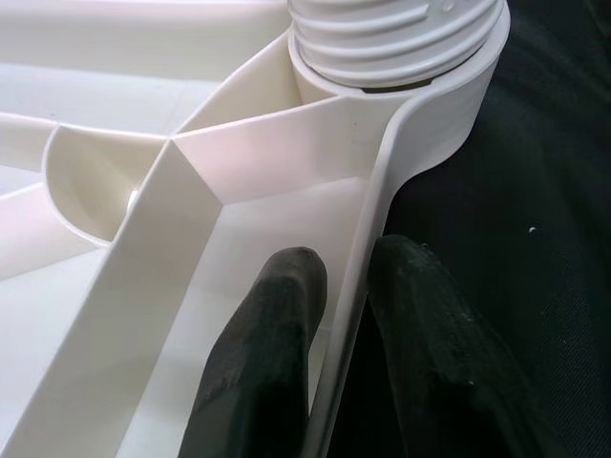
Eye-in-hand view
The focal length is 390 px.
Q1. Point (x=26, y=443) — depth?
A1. Roughly 8.9 centimeters.

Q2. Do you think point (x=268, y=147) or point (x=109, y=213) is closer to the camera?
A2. Point (x=268, y=147).

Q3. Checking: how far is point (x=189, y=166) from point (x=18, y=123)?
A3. Roughly 7.4 centimeters.

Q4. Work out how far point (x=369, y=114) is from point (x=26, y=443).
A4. Roughly 11.6 centimeters.

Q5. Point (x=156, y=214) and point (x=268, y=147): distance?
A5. Roughly 4.0 centimeters.

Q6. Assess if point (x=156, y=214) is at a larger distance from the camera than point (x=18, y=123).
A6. No.

